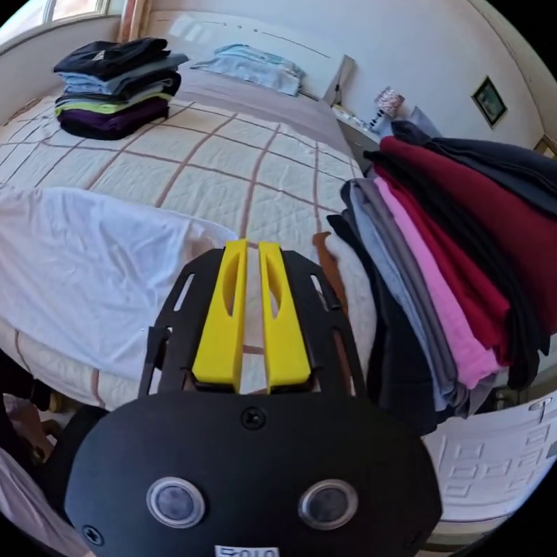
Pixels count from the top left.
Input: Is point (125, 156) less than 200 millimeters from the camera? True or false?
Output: False
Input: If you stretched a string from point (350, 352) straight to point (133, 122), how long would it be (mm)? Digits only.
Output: 725
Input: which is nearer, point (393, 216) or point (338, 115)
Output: point (393, 216)
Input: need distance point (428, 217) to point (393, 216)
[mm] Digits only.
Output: 51
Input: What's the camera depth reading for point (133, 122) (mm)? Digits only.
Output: 369
